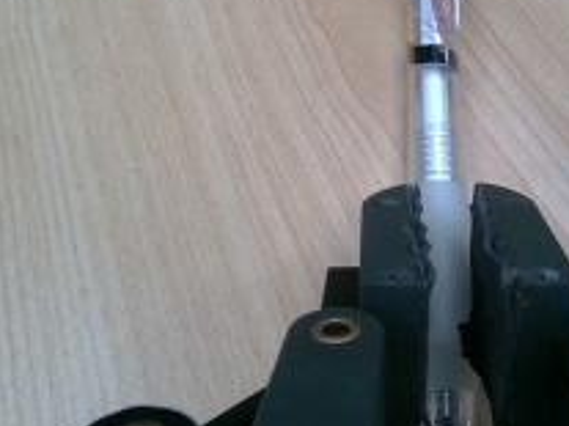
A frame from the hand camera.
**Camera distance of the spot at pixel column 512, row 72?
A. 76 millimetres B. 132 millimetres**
B

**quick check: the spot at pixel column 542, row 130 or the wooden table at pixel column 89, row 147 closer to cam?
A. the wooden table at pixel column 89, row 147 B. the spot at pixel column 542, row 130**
B

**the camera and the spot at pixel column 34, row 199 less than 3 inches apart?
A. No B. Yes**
A

